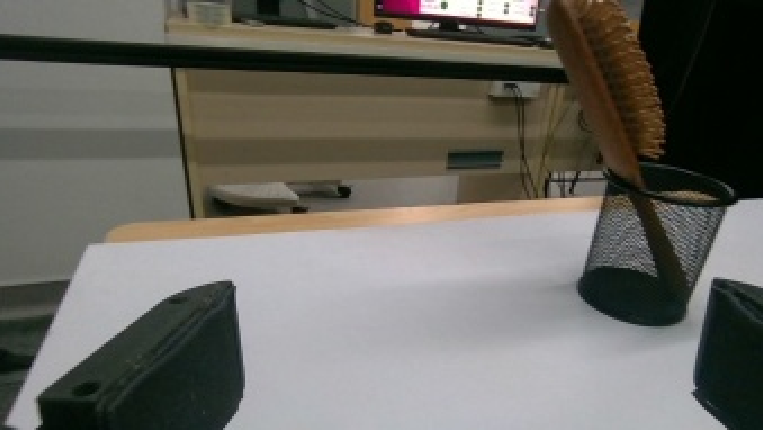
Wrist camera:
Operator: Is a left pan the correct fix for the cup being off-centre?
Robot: no
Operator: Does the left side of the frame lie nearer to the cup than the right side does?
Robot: no
